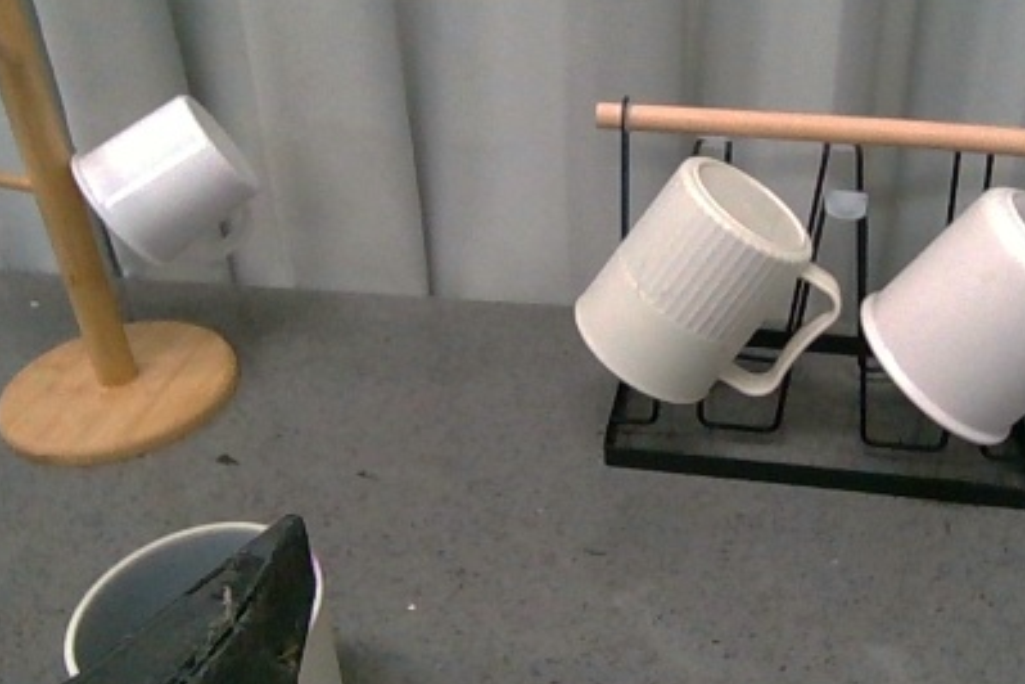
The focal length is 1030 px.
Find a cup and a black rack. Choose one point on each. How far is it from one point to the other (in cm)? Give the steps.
Cup: at (715, 255), depth ~ 45.6 cm
Black rack: at (836, 428), depth ~ 56.7 cm
Gap across the image ~ 11.7 cm
Depth gap = 56.7 - 45.6 = 11.1 cm
Straight-line distance = sqrt(gap across the image**2 + depth gap**2) = sqrt(11.7**2 + 11.1**2) = 16.1 cm
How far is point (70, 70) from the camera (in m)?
0.612
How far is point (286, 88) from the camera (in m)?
0.614
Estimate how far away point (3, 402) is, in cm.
57.6
